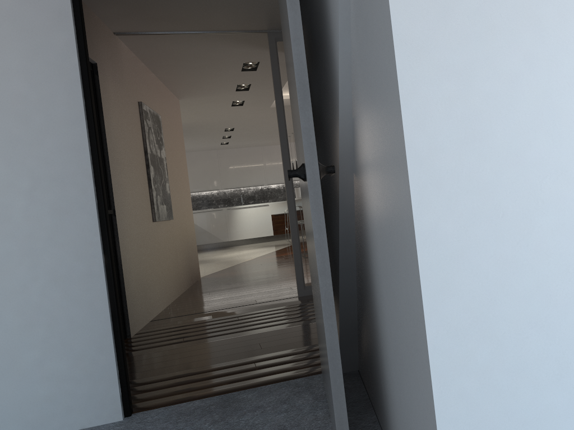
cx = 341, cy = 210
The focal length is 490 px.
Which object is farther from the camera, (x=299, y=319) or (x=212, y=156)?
(x=212, y=156)

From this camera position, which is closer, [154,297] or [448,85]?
[448,85]

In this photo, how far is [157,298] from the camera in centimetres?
459

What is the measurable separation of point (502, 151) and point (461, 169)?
0.09 m

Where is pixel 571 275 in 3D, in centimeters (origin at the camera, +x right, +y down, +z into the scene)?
(47, 13, 100)

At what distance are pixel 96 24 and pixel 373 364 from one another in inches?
136

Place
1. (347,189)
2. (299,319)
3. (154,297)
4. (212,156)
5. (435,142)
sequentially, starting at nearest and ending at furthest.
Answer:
1. (435,142)
2. (347,189)
3. (299,319)
4. (154,297)
5. (212,156)

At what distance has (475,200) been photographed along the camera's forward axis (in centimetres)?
98

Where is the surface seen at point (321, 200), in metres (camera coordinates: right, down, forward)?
(-0.06, -0.03, 1.54)

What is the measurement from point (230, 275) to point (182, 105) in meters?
2.60

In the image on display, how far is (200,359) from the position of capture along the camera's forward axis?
2.98 meters

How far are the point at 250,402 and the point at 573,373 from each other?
1594 mm

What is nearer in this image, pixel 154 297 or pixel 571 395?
pixel 571 395

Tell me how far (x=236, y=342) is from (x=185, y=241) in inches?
125

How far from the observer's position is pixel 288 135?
464cm

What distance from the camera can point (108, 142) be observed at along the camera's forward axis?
148 inches

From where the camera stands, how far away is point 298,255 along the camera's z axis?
463 cm

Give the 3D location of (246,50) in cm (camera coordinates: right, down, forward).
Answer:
(-97, -164, 508)

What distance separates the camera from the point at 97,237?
216cm

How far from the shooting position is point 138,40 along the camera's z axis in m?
4.45

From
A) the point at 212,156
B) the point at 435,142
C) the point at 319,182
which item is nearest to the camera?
the point at 435,142

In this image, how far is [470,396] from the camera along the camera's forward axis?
98 centimetres

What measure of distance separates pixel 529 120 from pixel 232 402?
1.86 meters
